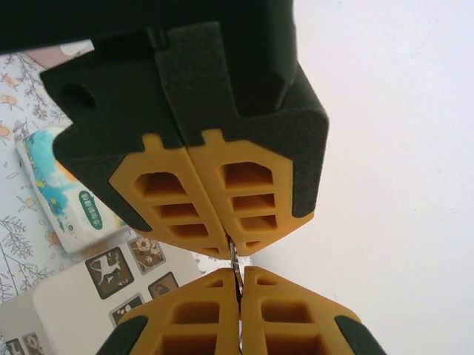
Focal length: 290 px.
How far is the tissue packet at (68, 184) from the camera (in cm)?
32.2
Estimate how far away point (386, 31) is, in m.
0.510
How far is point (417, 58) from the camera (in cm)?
48.9
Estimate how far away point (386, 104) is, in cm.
51.6
